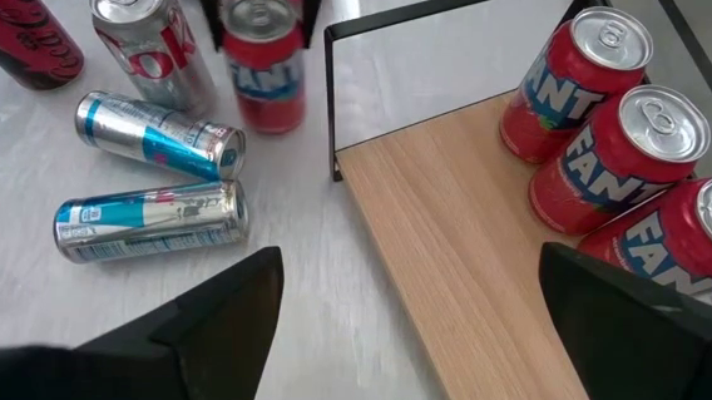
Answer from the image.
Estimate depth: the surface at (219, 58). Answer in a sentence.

From the viewpoint of this photo, the surface at (219, 58) is 44.5 cm away.

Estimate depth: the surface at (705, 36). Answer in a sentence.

From the viewpoint of this photo, the surface at (705, 36) is 176.4 cm away.

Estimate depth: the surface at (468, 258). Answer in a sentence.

From the viewpoint of this photo, the surface at (468, 258) is 32.3 cm away.

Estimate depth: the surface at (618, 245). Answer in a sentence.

From the viewpoint of this photo, the surface at (618, 245) is 26.4 cm away.

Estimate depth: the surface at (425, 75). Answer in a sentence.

From the viewpoint of this photo, the surface at (425, 75) is 45.1 cm away.

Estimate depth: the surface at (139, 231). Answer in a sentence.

From the viewpoint of this photo, the surface at (139, 231) is 31.5 cm away.

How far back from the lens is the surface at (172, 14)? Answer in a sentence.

From the look of it, the surface at (172, 14) is 31.9 cm from the camera.

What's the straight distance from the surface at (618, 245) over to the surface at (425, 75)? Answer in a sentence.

A straight line from the surface at (618, 245) to the surface at (425, 75) would be 26.9 cm long.

